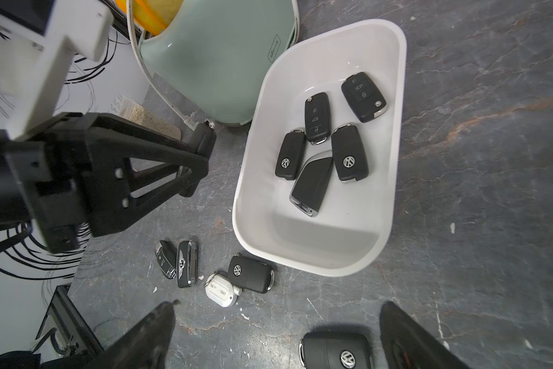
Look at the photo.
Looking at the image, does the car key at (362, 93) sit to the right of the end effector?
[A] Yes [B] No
A
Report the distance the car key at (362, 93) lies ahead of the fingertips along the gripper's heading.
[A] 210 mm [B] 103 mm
A
